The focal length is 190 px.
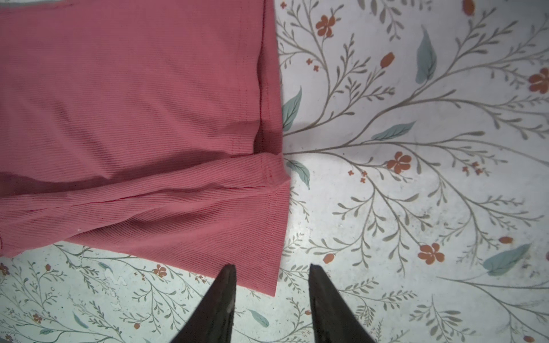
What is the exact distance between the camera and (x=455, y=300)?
0.158m

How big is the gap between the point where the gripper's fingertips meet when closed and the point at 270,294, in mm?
109

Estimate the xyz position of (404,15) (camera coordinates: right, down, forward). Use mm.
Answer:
(85, -92, 124)

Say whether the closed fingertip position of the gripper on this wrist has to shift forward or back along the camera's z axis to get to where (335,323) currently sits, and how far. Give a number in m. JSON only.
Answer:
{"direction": "back", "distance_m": 0.034}

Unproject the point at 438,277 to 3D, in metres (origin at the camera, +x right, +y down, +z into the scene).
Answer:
(0.135, 0.085, 0.157)

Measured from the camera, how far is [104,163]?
18.4 centimetres

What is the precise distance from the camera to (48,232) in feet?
0.640

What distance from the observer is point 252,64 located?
14.2cm

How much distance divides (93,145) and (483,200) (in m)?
0.331

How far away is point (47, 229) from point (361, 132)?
1.025ft

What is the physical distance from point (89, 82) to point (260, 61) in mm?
158

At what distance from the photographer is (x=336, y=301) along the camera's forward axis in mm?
69

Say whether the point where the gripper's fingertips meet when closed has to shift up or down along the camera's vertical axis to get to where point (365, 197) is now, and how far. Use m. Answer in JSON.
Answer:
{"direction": "up", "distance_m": 0.028}

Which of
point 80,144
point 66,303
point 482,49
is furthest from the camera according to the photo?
point 66,303

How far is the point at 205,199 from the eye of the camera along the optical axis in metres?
0.157

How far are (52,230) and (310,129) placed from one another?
10.65 inches

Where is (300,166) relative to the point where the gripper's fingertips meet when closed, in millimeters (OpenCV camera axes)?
(24, -51, 62)

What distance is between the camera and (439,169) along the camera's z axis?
0.458 ft

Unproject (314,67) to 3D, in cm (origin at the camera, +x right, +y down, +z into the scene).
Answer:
(3.0, -6.8, 14.0)

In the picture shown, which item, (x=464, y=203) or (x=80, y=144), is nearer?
(x=464, y=203)

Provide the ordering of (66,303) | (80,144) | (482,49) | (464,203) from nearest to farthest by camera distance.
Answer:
(482,49) < (464,203) < (80,144) < (66,303)

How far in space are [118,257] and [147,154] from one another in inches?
4.98

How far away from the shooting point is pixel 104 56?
0.164 metres

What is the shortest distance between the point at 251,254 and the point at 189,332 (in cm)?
12.4

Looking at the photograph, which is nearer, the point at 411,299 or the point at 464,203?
the point at 464,203

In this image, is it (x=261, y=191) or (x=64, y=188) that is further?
(x=64, y=188)

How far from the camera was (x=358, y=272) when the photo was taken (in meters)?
0.168
